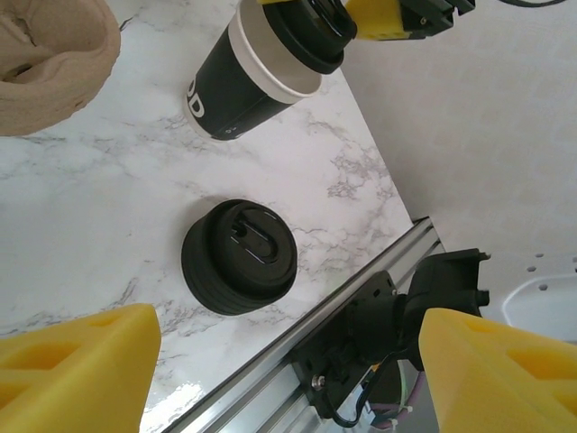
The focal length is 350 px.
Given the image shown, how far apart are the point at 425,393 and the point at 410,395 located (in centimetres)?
5.4

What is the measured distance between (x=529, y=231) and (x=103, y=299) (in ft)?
1.899

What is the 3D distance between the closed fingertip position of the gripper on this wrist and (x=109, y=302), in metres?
0.182

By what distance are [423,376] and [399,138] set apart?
1.252 ft

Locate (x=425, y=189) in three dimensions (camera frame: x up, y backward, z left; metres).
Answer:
(0.045, -0.614, -0.244)

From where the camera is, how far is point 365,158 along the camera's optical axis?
1.748ft

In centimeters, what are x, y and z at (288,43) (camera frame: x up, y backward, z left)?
(11.7, -23.8, -0.1)

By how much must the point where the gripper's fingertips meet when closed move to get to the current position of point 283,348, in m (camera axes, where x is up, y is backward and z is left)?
(-0.089, -0.220, 0.004)

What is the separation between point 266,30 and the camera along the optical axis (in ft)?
0.782

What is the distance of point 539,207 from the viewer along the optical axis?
1.688ft

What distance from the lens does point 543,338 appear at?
0.238 ft

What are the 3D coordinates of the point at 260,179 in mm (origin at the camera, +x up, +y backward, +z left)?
(37, -364, 28)

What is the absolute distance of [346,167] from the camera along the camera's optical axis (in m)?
0.488

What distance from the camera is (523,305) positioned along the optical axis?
246 millimetres

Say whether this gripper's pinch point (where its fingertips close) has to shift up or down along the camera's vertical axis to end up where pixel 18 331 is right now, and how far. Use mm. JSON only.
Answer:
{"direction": "down", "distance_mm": 35}

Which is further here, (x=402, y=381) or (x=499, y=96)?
(x=499, y=96)

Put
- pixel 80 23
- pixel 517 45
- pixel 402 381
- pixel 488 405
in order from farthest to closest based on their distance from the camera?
pixel 517 45 → pixel 402 381 → pixel 80 23 → pixel 488 405

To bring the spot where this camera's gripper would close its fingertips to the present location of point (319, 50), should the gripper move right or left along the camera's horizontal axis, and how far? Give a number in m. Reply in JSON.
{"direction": "right", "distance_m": 0.022}

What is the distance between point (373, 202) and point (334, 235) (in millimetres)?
119

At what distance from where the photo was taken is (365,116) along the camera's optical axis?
0.638 m

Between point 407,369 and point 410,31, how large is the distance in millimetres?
375

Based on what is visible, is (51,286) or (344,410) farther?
(344,410)

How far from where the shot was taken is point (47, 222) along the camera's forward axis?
0.725 feet

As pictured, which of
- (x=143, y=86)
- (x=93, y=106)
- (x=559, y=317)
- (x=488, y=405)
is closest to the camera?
(x=488, y=405)

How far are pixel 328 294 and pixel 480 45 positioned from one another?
0.422 metres

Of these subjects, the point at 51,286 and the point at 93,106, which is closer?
the point at 51,286

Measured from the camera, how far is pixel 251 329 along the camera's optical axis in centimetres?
29.8
